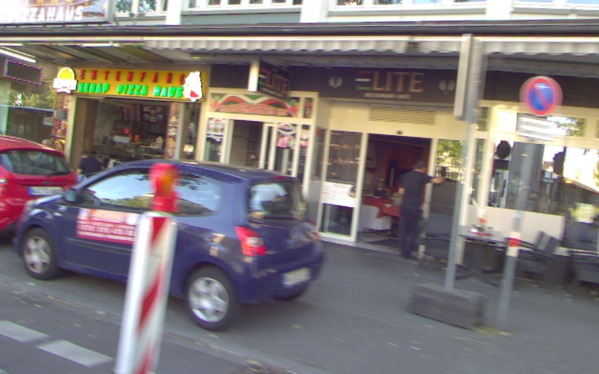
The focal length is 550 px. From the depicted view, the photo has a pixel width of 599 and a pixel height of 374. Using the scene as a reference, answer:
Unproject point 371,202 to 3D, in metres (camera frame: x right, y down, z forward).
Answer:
(1.81, 0.37, 13.84)

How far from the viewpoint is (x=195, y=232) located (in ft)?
17.1

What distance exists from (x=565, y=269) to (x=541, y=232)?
2.30 ft

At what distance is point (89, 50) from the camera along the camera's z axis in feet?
40.4

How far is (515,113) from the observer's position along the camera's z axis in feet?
30.8

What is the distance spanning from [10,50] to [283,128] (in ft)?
25.5

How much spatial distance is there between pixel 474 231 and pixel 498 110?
6.98ft

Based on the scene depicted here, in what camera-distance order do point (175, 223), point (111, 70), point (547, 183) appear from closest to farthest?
point (175, 223), point (111, 70), point (547, 183)

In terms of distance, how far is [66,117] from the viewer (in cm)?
1485

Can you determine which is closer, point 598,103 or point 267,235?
point 267,235

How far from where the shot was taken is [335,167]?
1173 cm

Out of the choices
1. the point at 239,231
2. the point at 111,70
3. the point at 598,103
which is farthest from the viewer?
the point at 111,70

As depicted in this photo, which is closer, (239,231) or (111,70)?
(239,231)

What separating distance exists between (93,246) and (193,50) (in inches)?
202

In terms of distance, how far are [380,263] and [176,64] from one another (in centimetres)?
687

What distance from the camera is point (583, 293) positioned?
29.5ft

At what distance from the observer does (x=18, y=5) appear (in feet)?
41.6

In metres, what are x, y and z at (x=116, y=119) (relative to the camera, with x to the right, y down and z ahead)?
(-6.58, -2.32, 20.01)

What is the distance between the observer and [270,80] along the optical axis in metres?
10.6

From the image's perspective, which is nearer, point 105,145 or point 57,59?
point 57,59

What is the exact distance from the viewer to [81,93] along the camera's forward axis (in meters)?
14.4

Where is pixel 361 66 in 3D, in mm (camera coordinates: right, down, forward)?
(1212, -2250, 10669)

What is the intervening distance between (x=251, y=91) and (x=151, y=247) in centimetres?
538
